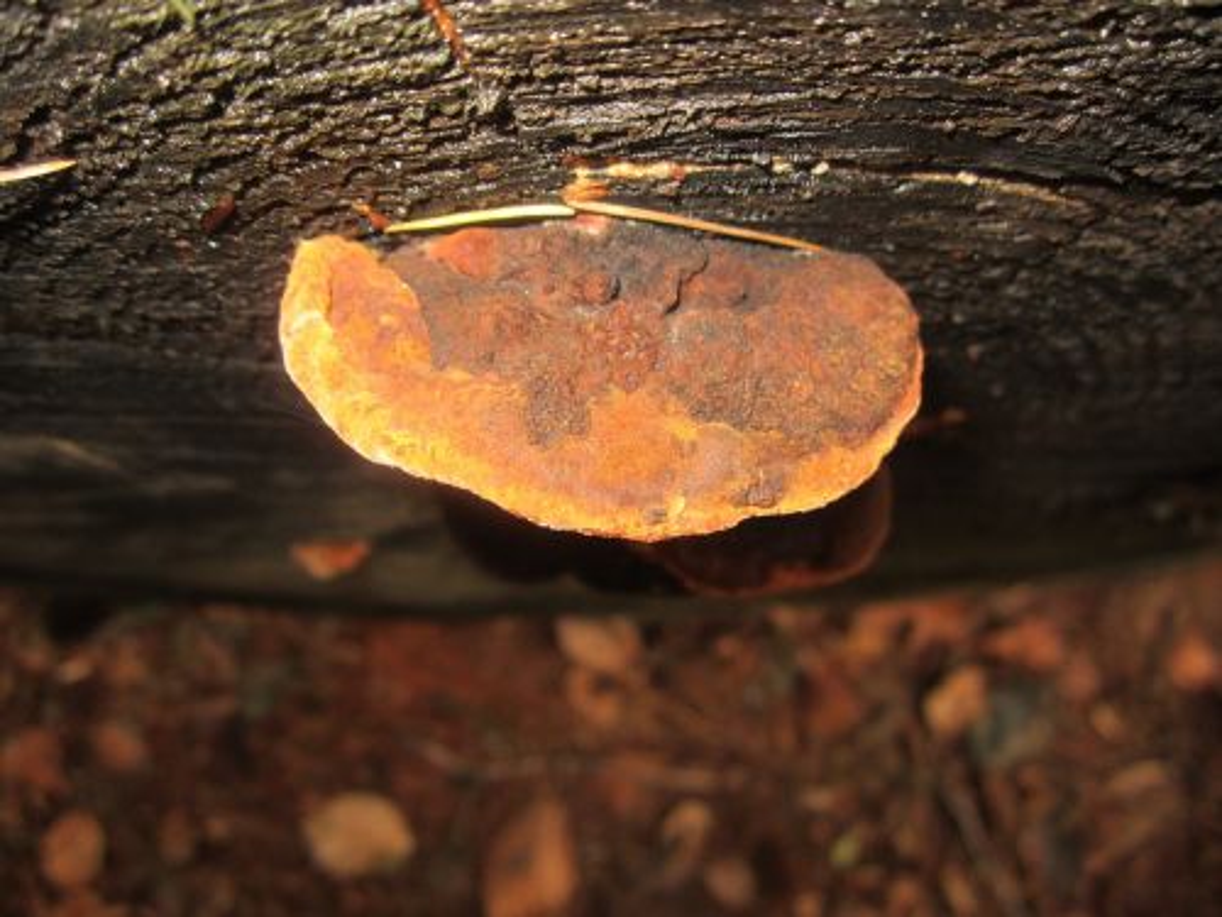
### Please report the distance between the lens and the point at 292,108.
6.8 inches

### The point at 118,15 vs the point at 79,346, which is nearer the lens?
the point at 118,15

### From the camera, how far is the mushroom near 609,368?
7.2 inches

